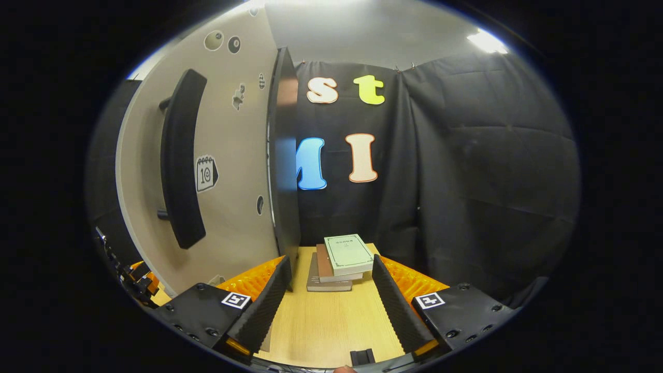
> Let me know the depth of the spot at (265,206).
0.367 meters
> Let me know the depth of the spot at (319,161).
0.815 meters
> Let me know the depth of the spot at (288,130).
0.491 meters
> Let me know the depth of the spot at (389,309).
0.076 meters
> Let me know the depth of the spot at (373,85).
0.814 meters
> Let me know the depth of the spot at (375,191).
0.890 meters
